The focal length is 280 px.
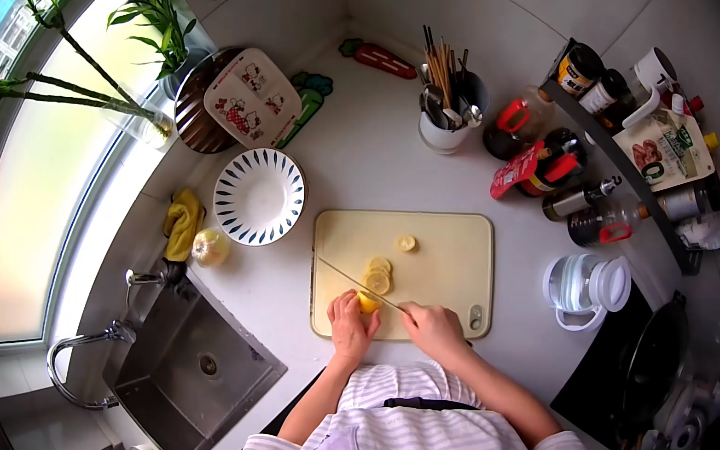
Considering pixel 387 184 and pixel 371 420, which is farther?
pixel 387 184

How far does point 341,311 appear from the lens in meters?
0.519

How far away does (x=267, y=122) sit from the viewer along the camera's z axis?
2.027 ft

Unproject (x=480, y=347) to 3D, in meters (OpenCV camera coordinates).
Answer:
(0.279, 0.281, 0.568)

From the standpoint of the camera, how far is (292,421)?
1.214 ft

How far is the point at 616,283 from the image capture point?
0.365 meters

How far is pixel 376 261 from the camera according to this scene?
576 millimetres

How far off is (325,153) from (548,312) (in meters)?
0.648

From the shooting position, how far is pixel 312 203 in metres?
0.609

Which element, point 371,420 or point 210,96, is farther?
point 210,96

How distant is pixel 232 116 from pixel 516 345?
82.8 cm

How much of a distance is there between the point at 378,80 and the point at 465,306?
1.930 feet

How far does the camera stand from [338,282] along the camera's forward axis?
57.7cm

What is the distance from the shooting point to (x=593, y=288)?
1.321 feet

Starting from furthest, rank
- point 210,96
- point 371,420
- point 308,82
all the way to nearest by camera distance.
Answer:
1. point 308,82
2. point 210,96
3. point 371,420

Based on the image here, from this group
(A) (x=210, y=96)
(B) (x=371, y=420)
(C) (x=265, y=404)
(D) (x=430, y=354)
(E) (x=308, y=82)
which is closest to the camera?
(B) (x=371, y=420)

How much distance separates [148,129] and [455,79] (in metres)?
0.664

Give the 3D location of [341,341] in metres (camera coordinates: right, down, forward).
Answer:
(-0.035, 0.229, 0.524)

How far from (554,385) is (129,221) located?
3.756ft

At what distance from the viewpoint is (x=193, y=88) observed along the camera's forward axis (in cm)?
44.9

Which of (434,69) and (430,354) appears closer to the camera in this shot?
(430,354)

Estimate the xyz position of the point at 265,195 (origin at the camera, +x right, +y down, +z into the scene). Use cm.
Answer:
(-20.2, -6.3, 58.2)

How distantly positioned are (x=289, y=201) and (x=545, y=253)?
0.594 m
